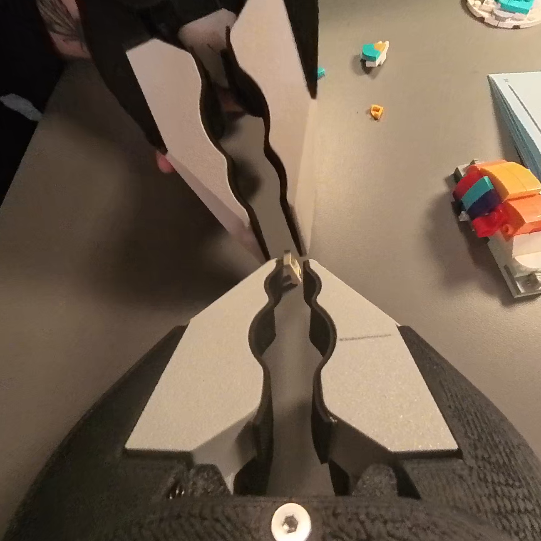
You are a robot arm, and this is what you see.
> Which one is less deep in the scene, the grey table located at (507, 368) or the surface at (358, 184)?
The grey table located at (507, 368)
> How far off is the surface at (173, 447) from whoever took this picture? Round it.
6 centimetres
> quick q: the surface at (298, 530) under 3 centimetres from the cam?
No
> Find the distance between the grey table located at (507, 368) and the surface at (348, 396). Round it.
11 centimetres
